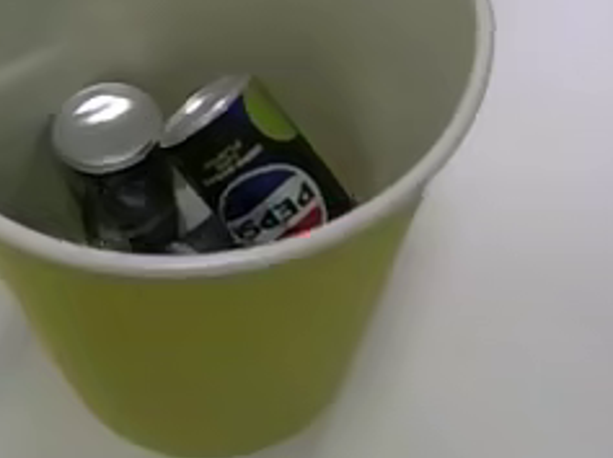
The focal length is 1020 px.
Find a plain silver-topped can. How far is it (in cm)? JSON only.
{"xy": [112, 151], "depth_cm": 45.6}
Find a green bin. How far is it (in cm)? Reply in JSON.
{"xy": [203, 366], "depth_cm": 36.3}
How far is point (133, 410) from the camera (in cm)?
43.1
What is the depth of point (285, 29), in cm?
46.2
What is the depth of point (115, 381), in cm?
39.5
